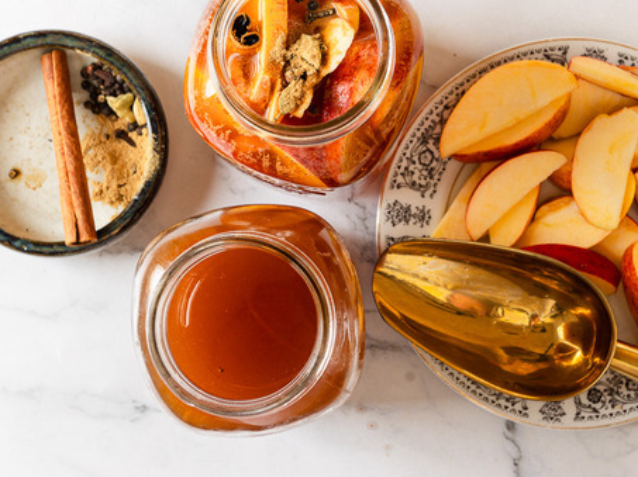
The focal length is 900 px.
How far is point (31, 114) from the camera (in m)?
0.415
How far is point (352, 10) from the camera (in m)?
0.325
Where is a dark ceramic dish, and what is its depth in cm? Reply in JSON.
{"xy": [40, 110], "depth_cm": 41.5}
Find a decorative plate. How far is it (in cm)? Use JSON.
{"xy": [442, 176], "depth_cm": 39.8}
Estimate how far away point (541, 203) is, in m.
0.406
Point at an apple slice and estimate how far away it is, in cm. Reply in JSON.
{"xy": [503, 102], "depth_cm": 38.3}
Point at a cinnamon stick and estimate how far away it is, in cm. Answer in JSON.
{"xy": [68, 152], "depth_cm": 39.9}
